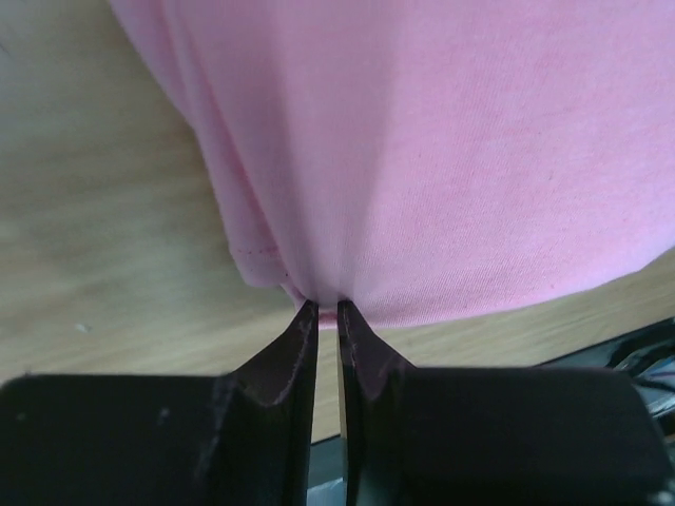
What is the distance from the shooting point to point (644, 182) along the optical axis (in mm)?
151

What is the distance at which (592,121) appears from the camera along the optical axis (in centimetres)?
12.5

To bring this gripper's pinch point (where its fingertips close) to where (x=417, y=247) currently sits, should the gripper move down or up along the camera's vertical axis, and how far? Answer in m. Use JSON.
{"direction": "up", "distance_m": 0.021}

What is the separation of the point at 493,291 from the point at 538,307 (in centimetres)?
8.6

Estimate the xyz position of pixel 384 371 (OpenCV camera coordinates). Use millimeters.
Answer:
(9, 23, 81)

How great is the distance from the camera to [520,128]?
11.9cm

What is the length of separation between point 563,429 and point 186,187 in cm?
9.2

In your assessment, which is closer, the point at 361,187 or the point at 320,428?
the point at 361,187

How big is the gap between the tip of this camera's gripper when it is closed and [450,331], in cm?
9.4

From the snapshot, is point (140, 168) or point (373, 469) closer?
point (373, 469)

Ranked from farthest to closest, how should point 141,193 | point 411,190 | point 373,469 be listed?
point 411,190
point 141,193
point 373,469

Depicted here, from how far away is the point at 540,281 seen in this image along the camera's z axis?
0.169 metres

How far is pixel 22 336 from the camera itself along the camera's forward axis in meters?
0.120

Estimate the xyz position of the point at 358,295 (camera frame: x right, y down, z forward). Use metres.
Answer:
(0.007, 0.014, 0.149)

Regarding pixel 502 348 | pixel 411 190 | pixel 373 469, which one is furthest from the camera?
pixel 502 348

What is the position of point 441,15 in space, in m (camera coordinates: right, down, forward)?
(0.022, -0.052, 0.089)

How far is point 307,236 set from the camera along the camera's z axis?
12.3cm

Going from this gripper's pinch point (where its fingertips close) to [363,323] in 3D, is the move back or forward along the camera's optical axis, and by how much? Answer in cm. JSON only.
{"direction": "back", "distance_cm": 3.3}

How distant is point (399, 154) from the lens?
0.371 feet

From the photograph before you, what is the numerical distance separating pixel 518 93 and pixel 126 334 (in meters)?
0.139

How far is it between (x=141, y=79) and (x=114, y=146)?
0.016 meters

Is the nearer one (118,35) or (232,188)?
(118,35)

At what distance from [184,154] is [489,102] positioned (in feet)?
0.260

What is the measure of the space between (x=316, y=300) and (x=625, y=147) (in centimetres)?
11.6

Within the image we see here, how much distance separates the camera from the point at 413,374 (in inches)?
1.34

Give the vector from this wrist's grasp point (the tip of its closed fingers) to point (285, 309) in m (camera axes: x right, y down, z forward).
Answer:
(-0.016, 0.002, 0.004)

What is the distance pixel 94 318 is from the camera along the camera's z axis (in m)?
0.124
